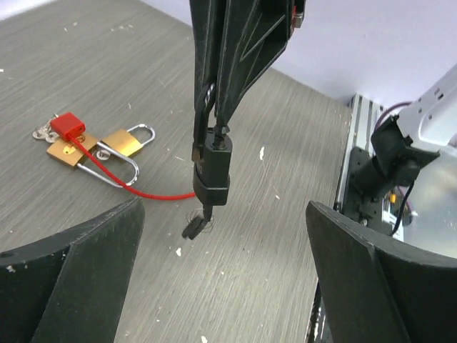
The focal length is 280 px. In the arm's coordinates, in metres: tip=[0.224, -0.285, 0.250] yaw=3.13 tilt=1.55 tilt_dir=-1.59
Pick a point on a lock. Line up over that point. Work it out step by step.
Lock: at (62, 150)
Going straight down, the gripper lands at: (177, 306)
Error right in the picture ≈ -0.186 m
Error up in the picture ≈ 0.185 m
Picture right, in the arm's axes = (cos(yaw), sin(yaw)) = (cos(3.13), sin(3.13)) = (-1.000, 0.012)
Picture up, in the arm's axes = (-sin(yaw), cos(yaw)) = (-0.012, -1.000)
Move = error right × picture right + error up × picture up = -0.186 × (-1.000, 0.012) + 0.185 × (-0.012, -1.000) = (0.184, -0.187) m
Goal = tip + move = (0.224, -0.285) + (0.184, -0.187) = (0.408, -0.472) m
Length of the move = √(0.184² + (-0.187)²) = 0.262 m
Lined up before the move (within 0.02 m)? 0.262 ≥ 0.02, so no
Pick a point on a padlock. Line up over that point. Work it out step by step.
Padlock: at (121, 141)
Going straight down, the gripper lands at: (177, 306)
Error right in the picture ≈ -0.114 m
Error up in the picture ≈ 0.218 m
Picture right, in the arm's axes = (cos(yaw), sin(yaw)) = (cos(3.13), sin(3.13)) = (-1.000, 0.012)
Picture up, in the arm's axes = (-sin(yaw), cos(yaw)) = (-0.012, -1.000)
Move = error right × picture right + error up × picture up = -0.114 × (-1.000, 0.012) + 0.218 × (-0.012, -1.000) = (0.111, -0.219) m
Goal = tip + move = (0.224, -0.285) + (0.111, -0.219) = (0.335, -0.504) m
Length of the move = √(0.111² + (-0.219)²) = 0.246 m
Lined up before the move (within 0.02 m)? 0.246 ≥ 0.02, so no
